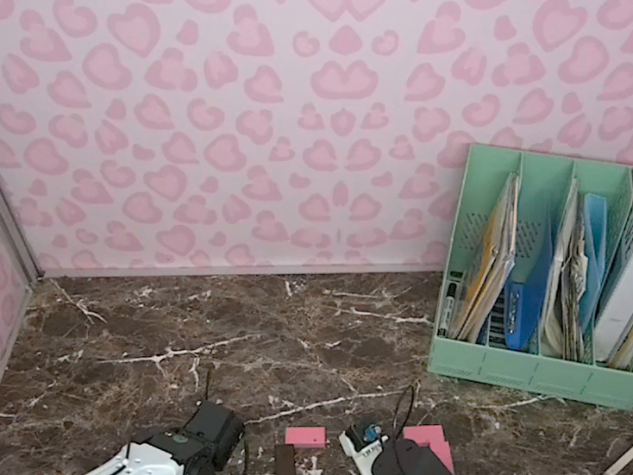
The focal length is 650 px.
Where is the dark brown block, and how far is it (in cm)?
(285, 454), 97.4 cm
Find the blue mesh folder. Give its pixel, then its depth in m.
(523, 297), 1.175 m
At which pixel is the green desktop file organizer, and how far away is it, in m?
(554, 271), 0.933 m
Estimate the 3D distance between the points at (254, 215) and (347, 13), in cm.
39.1
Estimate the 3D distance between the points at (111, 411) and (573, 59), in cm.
89.9
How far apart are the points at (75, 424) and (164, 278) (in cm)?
34.2
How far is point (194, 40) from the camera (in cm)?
94.2
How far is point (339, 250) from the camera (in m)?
1.25
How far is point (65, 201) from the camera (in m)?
1.15
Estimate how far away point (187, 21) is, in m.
0.92
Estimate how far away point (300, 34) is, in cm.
94.1
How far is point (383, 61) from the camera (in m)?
0.97
